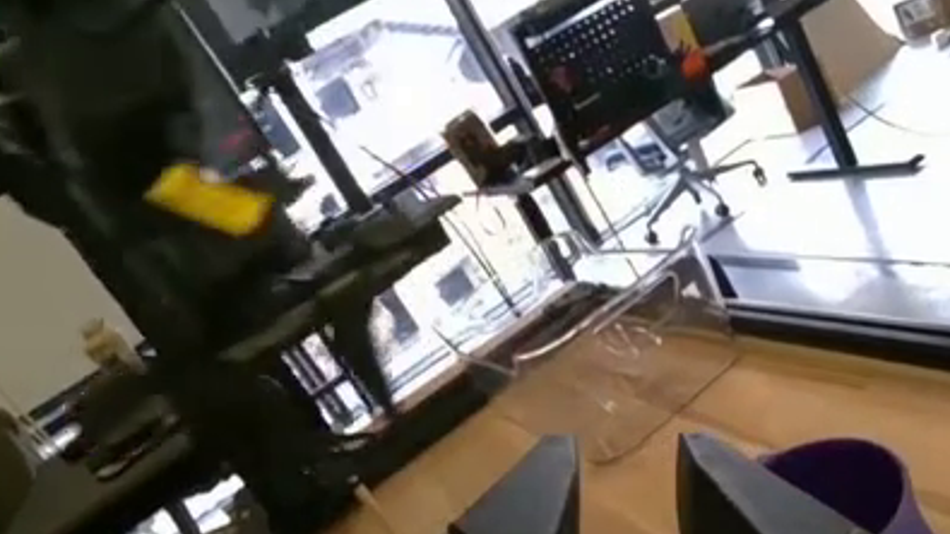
In this image, the purple cup sits on the gripper's right.
Aligning the fingers with the purple cup, as seen in the wrist camera, takes a vertical move of 13.4 centimeters down.
